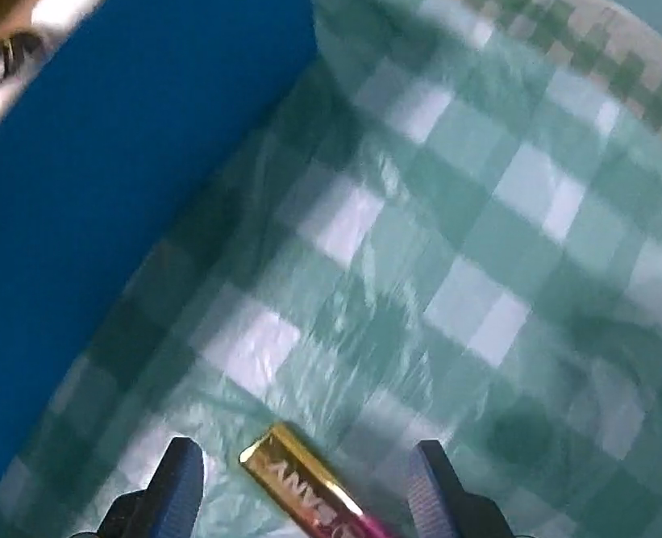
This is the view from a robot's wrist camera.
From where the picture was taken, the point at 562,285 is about 7 inches away.
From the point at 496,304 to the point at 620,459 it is 3 inches.
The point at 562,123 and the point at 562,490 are 6 inches apart.
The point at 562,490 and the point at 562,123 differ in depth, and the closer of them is the point at 562,490.
